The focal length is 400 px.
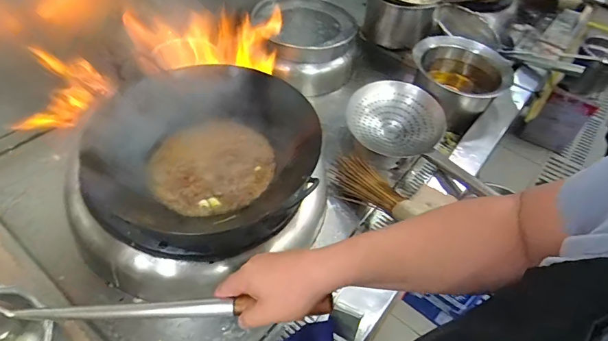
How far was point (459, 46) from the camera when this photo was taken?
1110 millimetres

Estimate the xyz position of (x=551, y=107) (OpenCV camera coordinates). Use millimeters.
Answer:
(1088, -279, 1742)

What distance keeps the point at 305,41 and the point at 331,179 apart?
38.6 cm

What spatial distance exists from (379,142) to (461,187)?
0.241m

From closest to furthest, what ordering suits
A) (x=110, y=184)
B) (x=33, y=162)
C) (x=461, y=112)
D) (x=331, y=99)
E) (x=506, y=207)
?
(x=506, y=207) → (x=110, y=184) → (x=33, y=162) → (x=461, y=112) → (x=331, y=99)

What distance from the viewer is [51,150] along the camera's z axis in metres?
0.934

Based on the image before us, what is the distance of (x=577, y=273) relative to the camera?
0.841 feet

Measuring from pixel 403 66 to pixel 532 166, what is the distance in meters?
1.086

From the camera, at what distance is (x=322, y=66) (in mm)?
1127

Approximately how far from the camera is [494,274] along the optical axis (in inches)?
15.73

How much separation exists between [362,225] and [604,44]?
1444 millimetres

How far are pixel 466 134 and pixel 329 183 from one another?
442 millimetres

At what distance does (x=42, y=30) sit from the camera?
102.7 cm

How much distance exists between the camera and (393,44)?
1260 mm

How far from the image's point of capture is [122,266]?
2.305 ft

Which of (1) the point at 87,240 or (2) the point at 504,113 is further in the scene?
(2) the point at 504,113

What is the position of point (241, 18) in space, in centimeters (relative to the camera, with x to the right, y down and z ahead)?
(-13.5, -32.7, 85.2)

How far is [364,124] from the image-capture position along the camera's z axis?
102.1 centimetres

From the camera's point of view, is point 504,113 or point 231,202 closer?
point 231,202

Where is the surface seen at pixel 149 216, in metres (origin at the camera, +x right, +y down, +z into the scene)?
(-0.260, 0.078, 0.669)

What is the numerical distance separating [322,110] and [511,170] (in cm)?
127.7

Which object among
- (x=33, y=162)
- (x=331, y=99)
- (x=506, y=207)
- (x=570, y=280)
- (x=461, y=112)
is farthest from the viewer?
(x=331, y=99)

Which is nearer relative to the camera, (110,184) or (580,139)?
(110,184)
